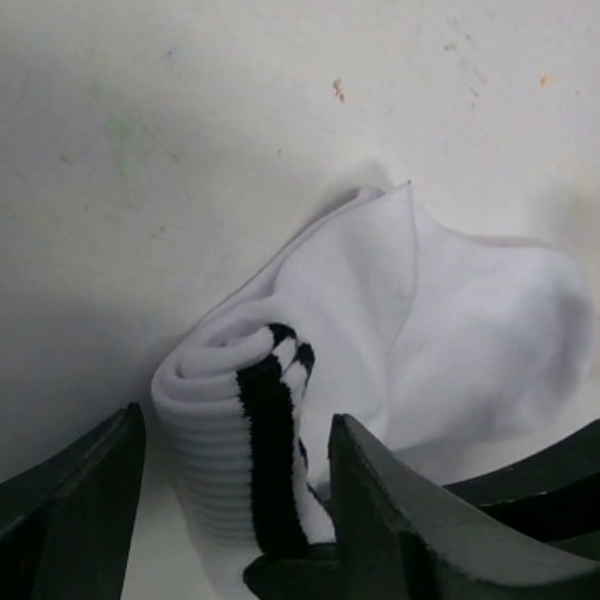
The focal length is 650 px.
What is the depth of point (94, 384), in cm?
14.4
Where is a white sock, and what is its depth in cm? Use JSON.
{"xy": [417, 328], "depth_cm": 21.0}
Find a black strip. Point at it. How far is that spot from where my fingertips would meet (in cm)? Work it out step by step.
Where the fingertips would meet: pixel (234, 425), depth ≈ 14.9 cm
Black strip: pixel (267, 403), depth ≈ 14.1 cm
Ahead = object depth - fingertip depth = 14.1 - 14.9 = -0.8 cm
Right of the fingertips ≈ 0.8 cm
Down from the fingertips ≈ -0.6 cm
Straight-line distance = sqrt(ahead^2 + right^2 + down^2) = sqrt((-0.8)^2 + 0.8^2 + (-0.6)^2) = 1.3 cm
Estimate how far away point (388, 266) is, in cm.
18.1
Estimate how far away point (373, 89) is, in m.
0.174
